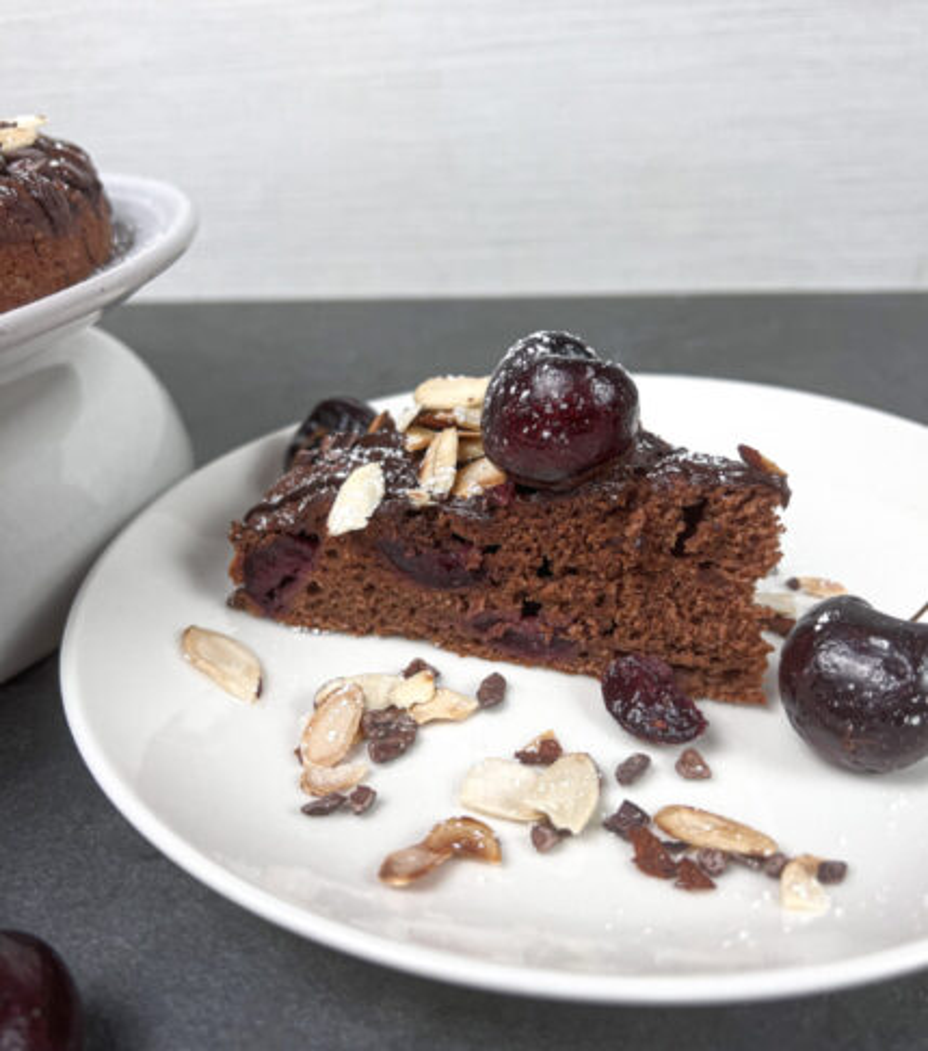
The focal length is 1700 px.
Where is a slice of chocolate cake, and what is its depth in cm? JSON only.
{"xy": [524, 528], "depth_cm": 28.4}
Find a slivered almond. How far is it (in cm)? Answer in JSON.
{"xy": [712, 831], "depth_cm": 24.3}
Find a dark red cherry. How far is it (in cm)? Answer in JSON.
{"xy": [557, 411], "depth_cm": 26.7}
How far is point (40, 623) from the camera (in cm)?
29.2
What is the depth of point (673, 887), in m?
0.236
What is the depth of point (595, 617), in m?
0.289
